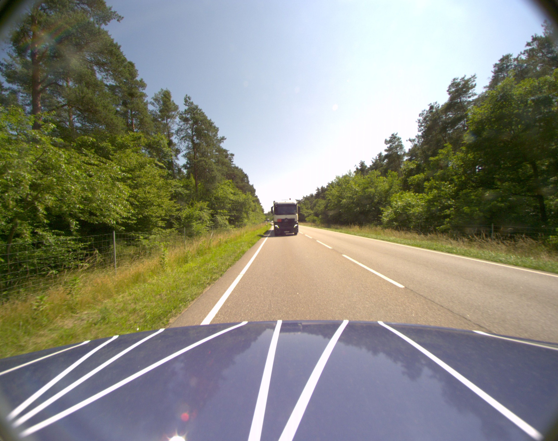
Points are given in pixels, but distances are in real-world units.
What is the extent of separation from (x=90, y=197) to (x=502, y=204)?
2118cm

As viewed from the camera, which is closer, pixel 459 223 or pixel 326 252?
pixel 326 252

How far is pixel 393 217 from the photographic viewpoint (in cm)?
2025

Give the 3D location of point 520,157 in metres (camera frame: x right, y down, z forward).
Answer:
(15.91, -4.33, 12.98)

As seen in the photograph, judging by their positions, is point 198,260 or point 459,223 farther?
point 459,223

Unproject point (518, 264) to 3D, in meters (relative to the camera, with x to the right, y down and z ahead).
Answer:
(7.72, 1.35, 6.35)

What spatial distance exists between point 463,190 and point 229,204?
33272 mm

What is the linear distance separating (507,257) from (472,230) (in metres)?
6.01

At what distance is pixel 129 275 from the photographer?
558 centimetres

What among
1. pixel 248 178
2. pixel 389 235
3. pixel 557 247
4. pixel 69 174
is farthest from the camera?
pixel 248 178

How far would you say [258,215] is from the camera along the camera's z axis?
7974 cm

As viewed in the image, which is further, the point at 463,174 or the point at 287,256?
the point at 463,174

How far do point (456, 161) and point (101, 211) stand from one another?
25.0 meters

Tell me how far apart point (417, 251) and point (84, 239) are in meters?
17.0

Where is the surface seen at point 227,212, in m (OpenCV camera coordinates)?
(-8.29, -1.61, 31.12)

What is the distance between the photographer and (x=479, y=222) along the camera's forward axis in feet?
40.8

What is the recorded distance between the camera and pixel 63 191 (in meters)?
5.39

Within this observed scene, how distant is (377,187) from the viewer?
31108 millimetres

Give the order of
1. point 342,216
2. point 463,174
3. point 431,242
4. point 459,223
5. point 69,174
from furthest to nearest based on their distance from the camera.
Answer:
point 342,216, point 463,174, point 459,223, point 431,242, point 69,174

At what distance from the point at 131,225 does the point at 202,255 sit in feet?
15.6

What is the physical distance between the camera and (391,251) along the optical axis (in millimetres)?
9380

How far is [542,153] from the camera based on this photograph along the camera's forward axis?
13.5 m

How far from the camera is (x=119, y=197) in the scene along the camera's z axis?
7.06 m
